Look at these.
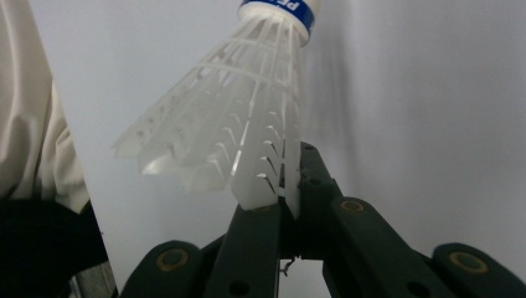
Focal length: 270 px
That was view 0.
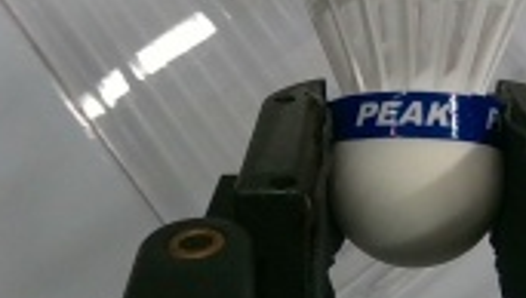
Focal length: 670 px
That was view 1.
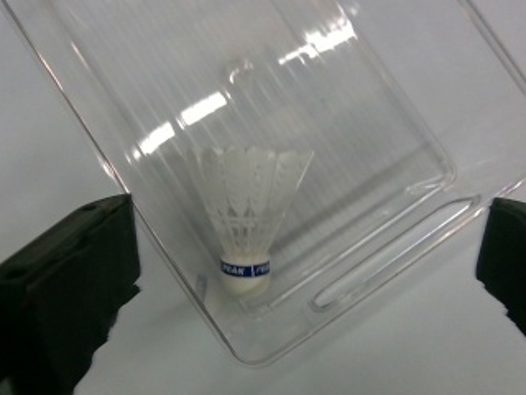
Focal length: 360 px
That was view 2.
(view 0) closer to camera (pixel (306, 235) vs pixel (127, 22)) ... pixel (306, 235)
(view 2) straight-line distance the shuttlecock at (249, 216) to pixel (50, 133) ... 13.4 cm
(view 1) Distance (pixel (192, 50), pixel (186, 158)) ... 4.5 cm
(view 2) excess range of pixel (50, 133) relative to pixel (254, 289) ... 3.4 cm
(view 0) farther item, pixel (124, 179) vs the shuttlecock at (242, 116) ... pixel (124, 179)
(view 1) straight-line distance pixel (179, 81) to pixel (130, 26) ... 3.1 cm
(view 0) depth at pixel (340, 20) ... 13.1 cm
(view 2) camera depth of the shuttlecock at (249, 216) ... 17.0 cm
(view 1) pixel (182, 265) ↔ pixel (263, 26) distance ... 21.7 cm
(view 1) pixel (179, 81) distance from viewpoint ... 27.6 cm
